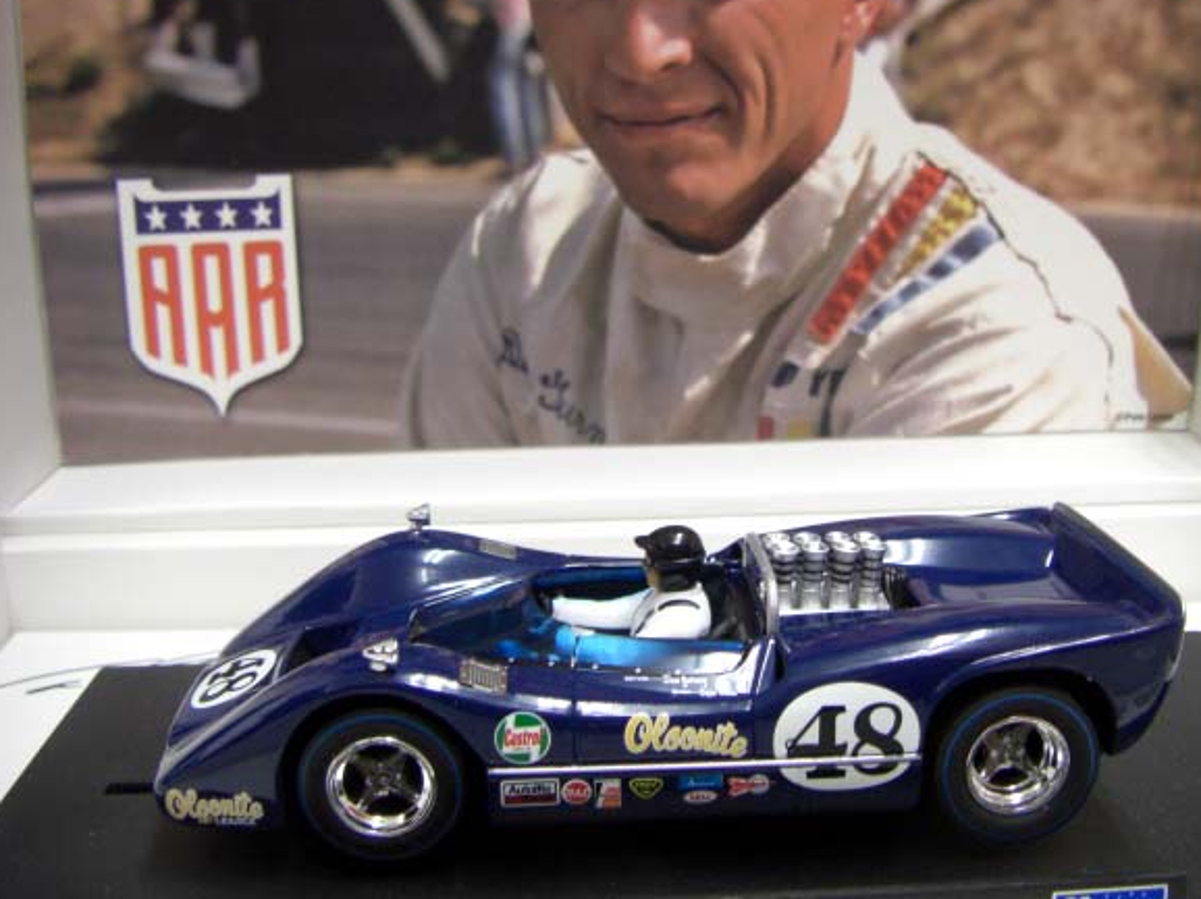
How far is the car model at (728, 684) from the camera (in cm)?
19.9
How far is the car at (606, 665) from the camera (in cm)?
19.9
